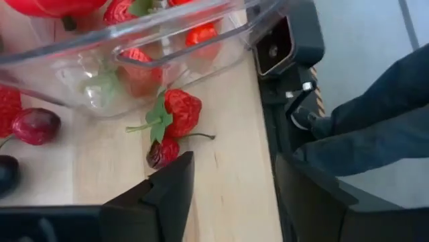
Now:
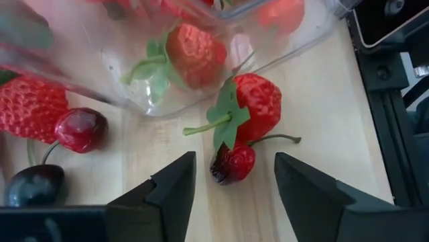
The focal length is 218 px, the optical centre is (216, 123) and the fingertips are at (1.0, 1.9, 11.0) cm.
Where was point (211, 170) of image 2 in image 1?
[146, 158]
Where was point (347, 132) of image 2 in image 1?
[247, 132]
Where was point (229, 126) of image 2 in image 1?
[160, 126]
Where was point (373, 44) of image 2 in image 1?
[264, 73]
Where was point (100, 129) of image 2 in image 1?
[54, 126]
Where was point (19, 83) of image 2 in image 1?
out of view
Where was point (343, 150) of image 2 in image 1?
[244, 145]
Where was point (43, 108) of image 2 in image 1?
[1, 107]
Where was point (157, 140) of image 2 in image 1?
[103, 135]
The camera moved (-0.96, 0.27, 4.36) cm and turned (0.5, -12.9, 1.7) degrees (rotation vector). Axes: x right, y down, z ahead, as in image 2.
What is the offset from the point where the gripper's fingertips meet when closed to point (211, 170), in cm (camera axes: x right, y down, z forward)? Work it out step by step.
Match in image 1: (146, 158)
Lens distortion: small
Corrected for the turn = (146, 158) rotated by (-0.5, 12.9, -1.7) degrees = (198, 160)
Disparity in x = 198 − 211 = -13 px
Pixels from centre = 198 − 216 = -18 px
Depth = (focal length × move right − pixels from centre × move ahead) ÷ disparity = (218 × (-0.96) − (-18) × 4.36) ÷ (-13) = (-209.28 − (-78.48)) ÷ (-13) = -130.8 ÷ (-13) = 10.1 cm
Right of the camera = (x − centre x) × depth ÷ focal length = (211 − 216) × 10.1 ÷ 218 = -0.2 cm
Down from the camera = (y − centre y) × depth ÷ focal length = (170 − 123) × 10.1 ÷ 218 = 2.2 cm
Offset = (right, down, depth) − fingertips = (-0.2, 2.2, 10.1) − (1.0, 1.9, 11.0) = (-1.2, 0.3, -0.9) cm
Is that point where the fingertips would close? yes
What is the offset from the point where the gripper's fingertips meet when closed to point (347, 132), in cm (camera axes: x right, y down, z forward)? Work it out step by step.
Match in image 1: (247, 132)
Lens distortion: small
Corrected for the turn = (247, 132) rotated by (-0.5, 12.9, -1.7) degrees = (300, 133)
Disparity in x = 300 − 347 = -47 px
Pixels from centre = 300 − 216 = 84 px
Depth = (focal length × move right − pixels from centre × move ahead) ÷ disparity = (218 × (-0.96) − 84 × 4.36) ÷ (-47) = (-209.28 − 366.24) ÷ (-47) = -575.52 ÷ (-47) = 12.2 cm
Right of the camera = (x − centre x) × depth ÷ focal length = (347 − 216) × 12.2 ÷ 218 = 7.3 cm
Down from the camera = (y − centre y) × depth ÷ focal length = (132 − 123) × 12.2 ÷ 218 = 0.5 cm
Offset = (right, down, depth) − fingertips = (7.3, 0.5, 12.2) − (1.0, 1.9, 11.0) = (6.3, -1.4, 1.2) cm
Is that point where the fingertips would close? no
